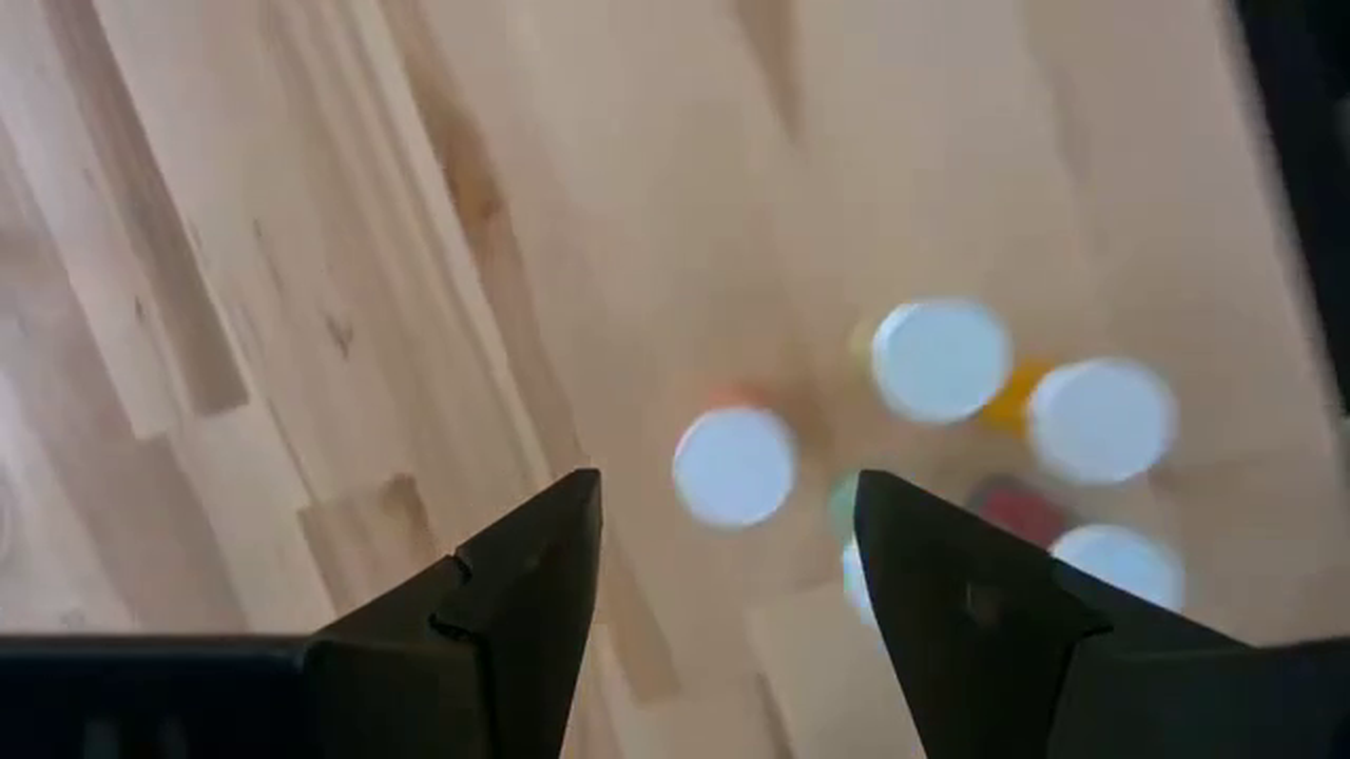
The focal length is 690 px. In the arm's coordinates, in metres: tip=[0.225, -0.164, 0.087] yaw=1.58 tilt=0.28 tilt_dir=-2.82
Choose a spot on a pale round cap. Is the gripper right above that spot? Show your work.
Pale round cap: pixel (939, 340)
Where the gripper would land: (742, 454)
Error right in the picture ≈ 0.042 m
Error up in the picture ≈ 0.026 m
Picture right, in the arm's axes = (cos(yaw), sin(yaw)) = (cos(1.58), sin(1.58)) = (-0.009, 1.000)
Picture up, in the arm's axes = (-sin(yaw), cos(yaw)) = (-1.000, -0.009)
Move = error right * picture right + error up * picture up = 0.042 * (-0.009, 1.000) + 0.026 * (-1.000, -0.009) = (-0.026, 0.042) m
Target = tip + move = (0.225, -0.164) + (-0.026, 0.042) = (0.199, -0.122) m
Distance to move = sqrt((-0.026)^2 + 0.042^2) = 0.049 m
Lined up (within 0.02 m)? 0.049 >= 0.02, so no
